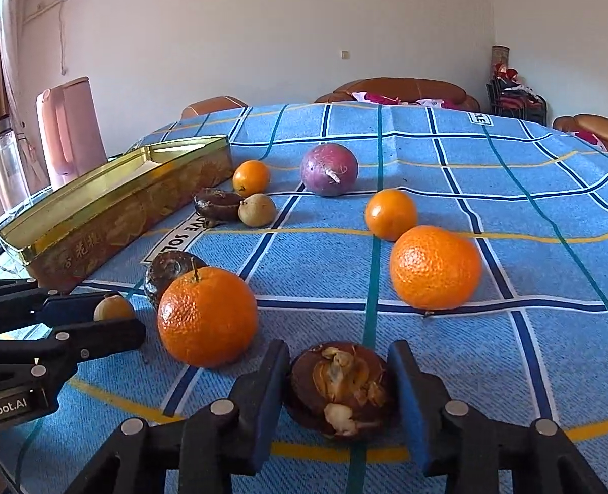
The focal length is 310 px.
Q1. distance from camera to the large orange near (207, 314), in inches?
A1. 4.5 inches

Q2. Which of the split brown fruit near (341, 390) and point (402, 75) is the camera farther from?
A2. point (402, 75)

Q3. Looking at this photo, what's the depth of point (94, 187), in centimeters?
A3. 37.3 centimeters

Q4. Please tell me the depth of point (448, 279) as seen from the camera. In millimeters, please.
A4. 124 millimeters

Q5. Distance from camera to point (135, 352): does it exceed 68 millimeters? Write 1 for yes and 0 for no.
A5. 1

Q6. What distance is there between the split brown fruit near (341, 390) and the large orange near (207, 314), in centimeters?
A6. 5.9 centimeters

